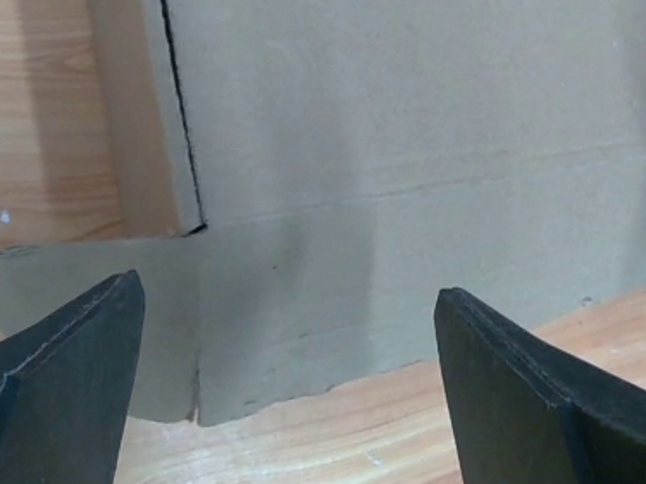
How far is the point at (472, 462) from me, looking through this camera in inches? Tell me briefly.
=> Looks like 4.8 in.
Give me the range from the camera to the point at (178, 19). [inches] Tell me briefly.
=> Close to 6.4 in.
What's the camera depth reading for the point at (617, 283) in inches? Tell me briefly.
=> The depth is 10.4 in.
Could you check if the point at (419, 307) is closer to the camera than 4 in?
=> no
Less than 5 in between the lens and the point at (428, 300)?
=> no
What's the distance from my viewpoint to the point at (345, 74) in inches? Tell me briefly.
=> Depth: 7.4 in.
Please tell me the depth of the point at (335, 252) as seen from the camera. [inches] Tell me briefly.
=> It's roughly 7.3 in from the lens.
